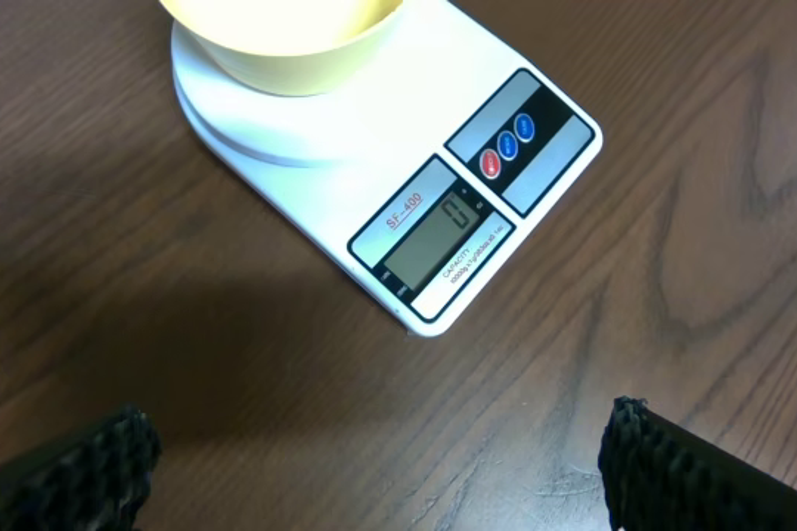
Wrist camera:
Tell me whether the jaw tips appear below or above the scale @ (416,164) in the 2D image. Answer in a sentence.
The jaw tips appear below the scale @ (416,164) in the 2D image.
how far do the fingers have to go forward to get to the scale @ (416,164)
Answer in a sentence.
The forward distance from the fingertips along the gripper's pointing direction to the scale @ (416,164) is 166 mm.
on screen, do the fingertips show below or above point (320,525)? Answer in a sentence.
The fingertips appear above point (320,525) in the photo.
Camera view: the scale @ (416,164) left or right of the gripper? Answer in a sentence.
The lateral correction needed for the scale @ (416,164) is to the right.
